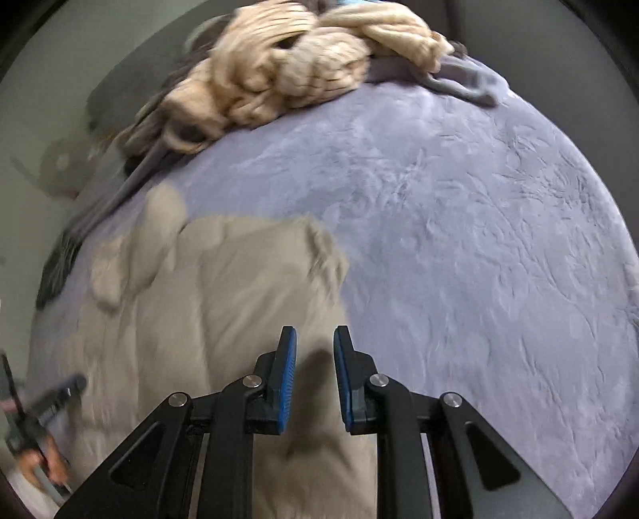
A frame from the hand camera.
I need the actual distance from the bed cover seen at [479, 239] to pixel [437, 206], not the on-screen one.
Around 0.053 metres.
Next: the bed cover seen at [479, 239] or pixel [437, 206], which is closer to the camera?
The bed cover seen at [479, 239].
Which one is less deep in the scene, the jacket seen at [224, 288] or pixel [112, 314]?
The jacket seen at [224, 288].
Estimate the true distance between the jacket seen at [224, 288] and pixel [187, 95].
Around 0.388 metres.
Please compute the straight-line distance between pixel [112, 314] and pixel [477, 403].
Around 0.404 metres.
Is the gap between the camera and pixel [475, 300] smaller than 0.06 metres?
No.
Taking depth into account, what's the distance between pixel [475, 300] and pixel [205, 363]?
Around 0.201 metres.
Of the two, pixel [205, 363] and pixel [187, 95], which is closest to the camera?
Pixel [205, 363].
